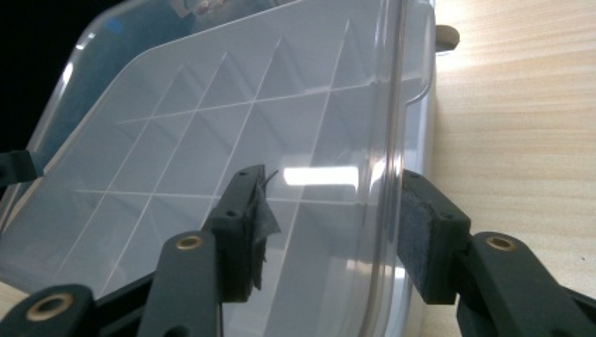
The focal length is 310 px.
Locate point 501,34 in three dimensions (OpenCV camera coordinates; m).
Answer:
(0.162, -0.107, 0.241)

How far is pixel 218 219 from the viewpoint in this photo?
0.074 m

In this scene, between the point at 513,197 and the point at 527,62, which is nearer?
the point at 513,197

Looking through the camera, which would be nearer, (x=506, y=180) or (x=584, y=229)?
(x=584, y=229)

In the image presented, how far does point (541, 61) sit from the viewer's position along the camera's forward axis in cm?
21.4

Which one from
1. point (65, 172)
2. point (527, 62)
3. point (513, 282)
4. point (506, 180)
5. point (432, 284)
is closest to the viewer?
point (513, 282)

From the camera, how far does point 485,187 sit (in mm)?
185

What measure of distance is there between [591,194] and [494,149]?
5.2 cm

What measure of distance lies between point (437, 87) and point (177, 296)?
0.801 ft

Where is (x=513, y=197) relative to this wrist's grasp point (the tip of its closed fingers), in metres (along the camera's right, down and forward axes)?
(0.117, 0.010, 0.063)

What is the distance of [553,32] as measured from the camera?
22.2cm

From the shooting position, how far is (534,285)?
0.183ft

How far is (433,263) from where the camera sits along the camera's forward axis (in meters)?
0.076

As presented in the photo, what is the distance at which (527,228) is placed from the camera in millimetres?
165

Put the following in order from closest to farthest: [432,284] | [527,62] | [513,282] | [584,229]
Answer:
[513,282] < [432,284] < [584,229] < [527,62]

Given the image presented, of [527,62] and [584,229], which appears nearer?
[584,229]

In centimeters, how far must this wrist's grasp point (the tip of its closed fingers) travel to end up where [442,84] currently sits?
18.1

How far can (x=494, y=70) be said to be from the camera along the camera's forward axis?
22.6cm

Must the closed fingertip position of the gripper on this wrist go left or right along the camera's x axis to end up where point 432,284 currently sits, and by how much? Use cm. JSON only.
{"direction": "right", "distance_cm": 2.5}

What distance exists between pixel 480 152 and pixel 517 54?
0.299 ft

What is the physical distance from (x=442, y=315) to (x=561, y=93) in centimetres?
16.2

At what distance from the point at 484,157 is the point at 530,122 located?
3.7cm

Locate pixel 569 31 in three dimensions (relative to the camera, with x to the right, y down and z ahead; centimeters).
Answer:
(19.4, -9.8, 21.7)

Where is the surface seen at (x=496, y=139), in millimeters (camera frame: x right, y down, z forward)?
(130, -19, 198)

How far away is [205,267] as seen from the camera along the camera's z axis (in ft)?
0.202

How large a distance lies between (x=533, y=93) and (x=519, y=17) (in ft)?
0.270

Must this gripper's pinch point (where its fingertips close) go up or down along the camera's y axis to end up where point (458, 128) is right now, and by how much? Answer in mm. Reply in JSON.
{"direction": "up", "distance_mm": 35}
